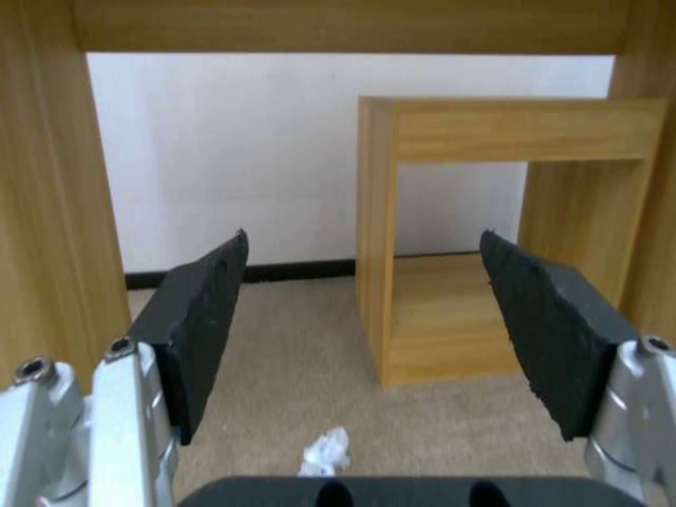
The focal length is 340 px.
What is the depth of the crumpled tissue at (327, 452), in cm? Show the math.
Physical span: about 7.4 cm
Edges: (304, 452), (348, 452)
Span in the image = 348 - 304 = 44 px
Distance from the camera = focal length * physical span / span in the image = 340 * 7.4 / 44 = 57.2 cm
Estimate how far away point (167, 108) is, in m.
1.006
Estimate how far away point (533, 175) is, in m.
1.019
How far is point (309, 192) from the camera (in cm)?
111.9
